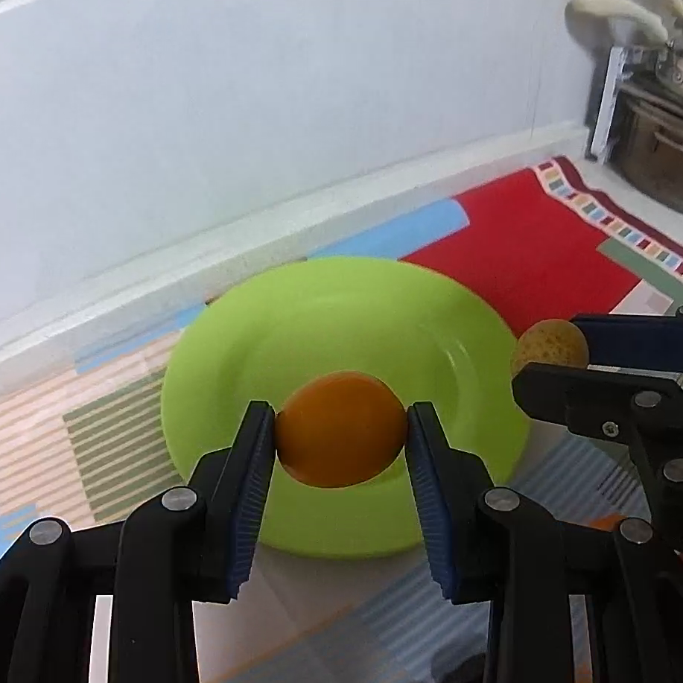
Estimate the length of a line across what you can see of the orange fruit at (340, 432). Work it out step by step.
Physical size ≈ 2.9 cm
Endpoints: (329, 374), (351, 484)
Size in pixels = √((351 − 329)² + (484 − 374)²) = 112 px
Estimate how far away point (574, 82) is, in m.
0.464
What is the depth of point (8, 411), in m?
0.243
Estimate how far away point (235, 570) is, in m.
0.066
